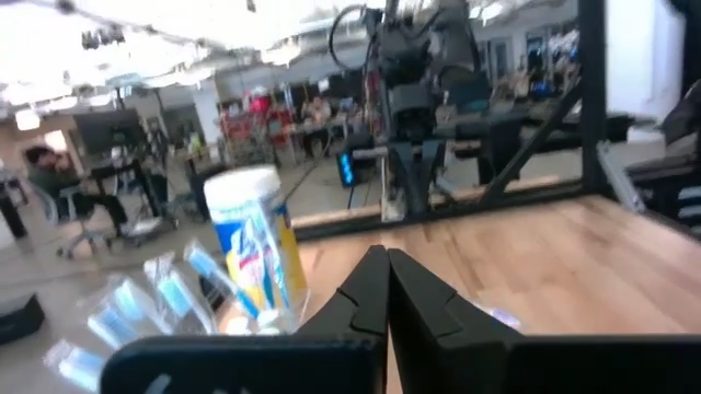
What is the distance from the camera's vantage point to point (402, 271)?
86mm

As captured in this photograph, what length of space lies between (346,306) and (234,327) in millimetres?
321

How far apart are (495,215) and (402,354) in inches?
27.52

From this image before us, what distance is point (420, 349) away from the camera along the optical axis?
0.069m

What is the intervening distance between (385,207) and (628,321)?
0.461 metres

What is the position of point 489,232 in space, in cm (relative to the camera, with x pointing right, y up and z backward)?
(25.1, -6.0, -65.6)

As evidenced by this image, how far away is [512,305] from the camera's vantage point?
441mm

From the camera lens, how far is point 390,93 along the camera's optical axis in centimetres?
47.6

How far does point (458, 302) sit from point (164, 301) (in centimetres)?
25.7

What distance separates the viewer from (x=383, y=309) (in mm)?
67

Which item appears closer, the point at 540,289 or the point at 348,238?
the point at 540,289

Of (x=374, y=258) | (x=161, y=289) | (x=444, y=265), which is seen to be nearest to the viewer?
(x=374, y=258)

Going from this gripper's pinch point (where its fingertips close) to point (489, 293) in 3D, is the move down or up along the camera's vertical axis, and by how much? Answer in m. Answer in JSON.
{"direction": "down", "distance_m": 0.107}

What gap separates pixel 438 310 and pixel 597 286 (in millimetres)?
493

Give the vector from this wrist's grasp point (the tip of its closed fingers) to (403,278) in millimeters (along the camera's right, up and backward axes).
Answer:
(2, 1, 27)

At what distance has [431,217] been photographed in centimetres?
75.5

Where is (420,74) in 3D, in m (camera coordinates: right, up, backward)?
(0.086, 0.163, -0.458)

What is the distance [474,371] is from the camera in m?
0.046

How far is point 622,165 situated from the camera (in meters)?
0.660

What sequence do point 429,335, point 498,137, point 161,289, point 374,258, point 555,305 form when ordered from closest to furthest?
1. point 429,335
2. point 374,258
3. point 161,289
4. point 555,305
5. point 498,137

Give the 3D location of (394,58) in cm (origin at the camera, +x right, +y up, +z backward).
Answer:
(5.4, 18.6, -46.4)

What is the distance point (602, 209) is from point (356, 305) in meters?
0.751

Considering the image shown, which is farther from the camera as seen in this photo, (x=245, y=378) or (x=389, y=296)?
(x=389, y=296)

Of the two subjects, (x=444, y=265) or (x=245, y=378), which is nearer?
(x=245, y=378)

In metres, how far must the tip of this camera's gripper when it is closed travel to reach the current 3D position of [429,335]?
0.048

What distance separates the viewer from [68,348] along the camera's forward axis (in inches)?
9.53

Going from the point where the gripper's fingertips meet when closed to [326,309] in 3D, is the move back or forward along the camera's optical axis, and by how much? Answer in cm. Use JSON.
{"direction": "back", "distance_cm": 4.2}
